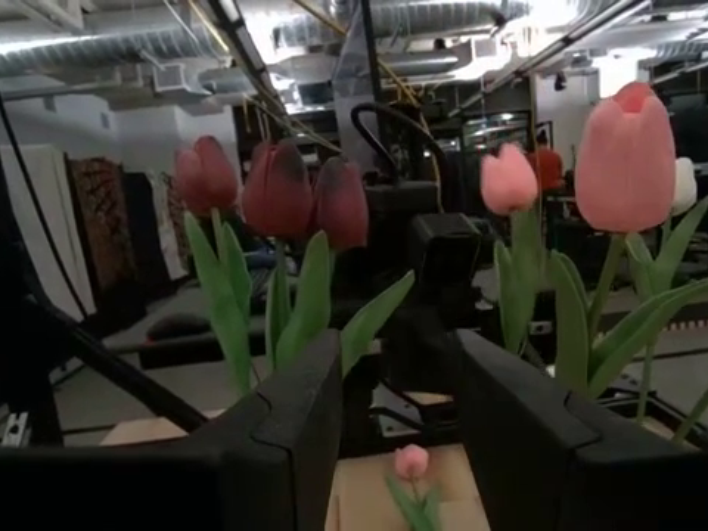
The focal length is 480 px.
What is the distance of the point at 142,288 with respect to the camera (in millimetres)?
4561

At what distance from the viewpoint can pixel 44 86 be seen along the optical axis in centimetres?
460.8

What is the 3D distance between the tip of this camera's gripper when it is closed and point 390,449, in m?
0.495

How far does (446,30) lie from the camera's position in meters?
4.463

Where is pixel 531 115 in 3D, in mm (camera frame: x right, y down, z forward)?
(1941, -1636, 5211)

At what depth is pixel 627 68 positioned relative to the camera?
4.862 meters

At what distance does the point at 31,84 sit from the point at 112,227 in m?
1.727

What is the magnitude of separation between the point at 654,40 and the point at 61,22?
5.417m

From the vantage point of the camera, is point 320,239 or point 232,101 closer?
point 320,239

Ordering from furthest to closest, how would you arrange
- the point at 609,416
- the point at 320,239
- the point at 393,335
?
the point at 393,335 > the point at 320,239 > the point at 609,416

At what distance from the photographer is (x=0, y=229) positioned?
1.631 feet

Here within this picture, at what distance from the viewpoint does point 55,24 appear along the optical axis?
3.816 metres

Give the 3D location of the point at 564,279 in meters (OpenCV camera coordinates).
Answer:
(0.088, 0.006, 0.200)

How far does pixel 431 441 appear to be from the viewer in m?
0.564

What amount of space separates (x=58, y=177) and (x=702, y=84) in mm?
5921

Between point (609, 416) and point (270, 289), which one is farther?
point (270, 289)

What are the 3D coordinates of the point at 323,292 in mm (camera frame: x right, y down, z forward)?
(-14, 12, 219)

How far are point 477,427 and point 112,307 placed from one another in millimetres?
4495

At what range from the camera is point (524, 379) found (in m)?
0.079

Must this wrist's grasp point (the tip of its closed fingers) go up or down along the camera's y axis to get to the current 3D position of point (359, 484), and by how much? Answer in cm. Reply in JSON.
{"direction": "down", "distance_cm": 21.6}

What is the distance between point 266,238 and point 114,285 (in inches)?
172.57

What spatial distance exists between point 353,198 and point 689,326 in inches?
142.29

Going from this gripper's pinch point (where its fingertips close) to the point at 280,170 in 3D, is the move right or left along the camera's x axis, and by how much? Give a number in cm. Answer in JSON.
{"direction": "left", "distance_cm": 4.4}

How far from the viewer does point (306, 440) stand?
0.071 meters

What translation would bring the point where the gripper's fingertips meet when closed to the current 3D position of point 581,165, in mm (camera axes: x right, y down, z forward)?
(71, -55, 62)

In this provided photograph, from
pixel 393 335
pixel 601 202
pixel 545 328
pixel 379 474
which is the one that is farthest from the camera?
pixel 379 474

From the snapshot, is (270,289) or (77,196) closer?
(270,289)
